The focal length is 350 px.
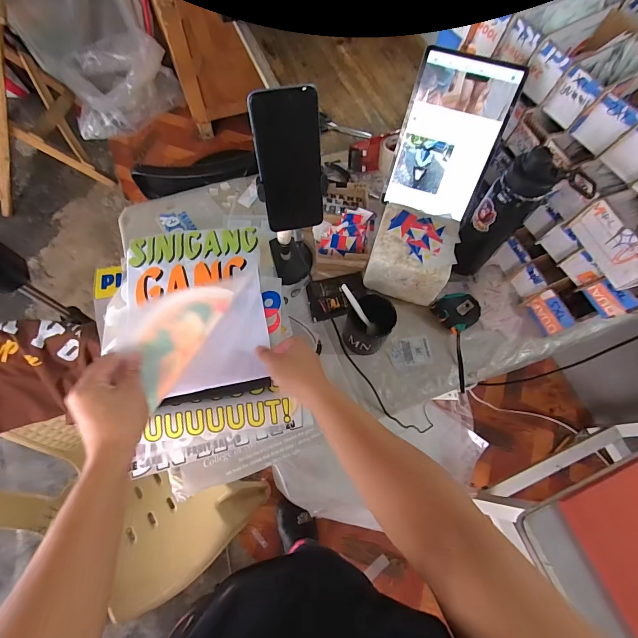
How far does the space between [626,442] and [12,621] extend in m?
1.527

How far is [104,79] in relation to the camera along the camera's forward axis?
189.4cm

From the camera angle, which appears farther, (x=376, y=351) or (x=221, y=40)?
(x=221, y=40)

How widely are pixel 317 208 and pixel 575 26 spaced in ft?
1.658

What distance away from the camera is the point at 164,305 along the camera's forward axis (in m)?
0.445

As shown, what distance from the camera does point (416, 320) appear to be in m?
0.693

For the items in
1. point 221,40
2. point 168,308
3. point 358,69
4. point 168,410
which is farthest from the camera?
point 221,40

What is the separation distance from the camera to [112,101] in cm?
181.7

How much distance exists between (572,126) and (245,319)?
1.951 ft

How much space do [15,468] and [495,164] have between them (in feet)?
5.983

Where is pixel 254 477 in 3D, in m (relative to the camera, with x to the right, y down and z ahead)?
(-0.233, 0.575, 1.261)

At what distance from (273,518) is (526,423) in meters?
1.059

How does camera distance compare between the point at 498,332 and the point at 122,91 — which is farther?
the point at 122,91

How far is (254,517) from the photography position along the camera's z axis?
122.3cm

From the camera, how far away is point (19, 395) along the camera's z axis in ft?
2.137

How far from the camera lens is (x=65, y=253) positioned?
163.9cm

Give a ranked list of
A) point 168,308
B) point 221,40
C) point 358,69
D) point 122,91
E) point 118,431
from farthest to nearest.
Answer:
point 122,91, point 221,40, point 358,69, point 168,308, point 118,431

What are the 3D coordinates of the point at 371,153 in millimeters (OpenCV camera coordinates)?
(121, -380, 801)

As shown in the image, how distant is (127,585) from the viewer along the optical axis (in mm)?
770

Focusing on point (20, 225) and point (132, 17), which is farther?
point (132, 17)

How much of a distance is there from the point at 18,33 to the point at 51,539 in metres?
2.526

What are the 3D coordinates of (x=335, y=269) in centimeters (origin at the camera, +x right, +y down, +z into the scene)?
(3.4, -10.4, 72.4)

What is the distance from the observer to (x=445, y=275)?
60.2 cm
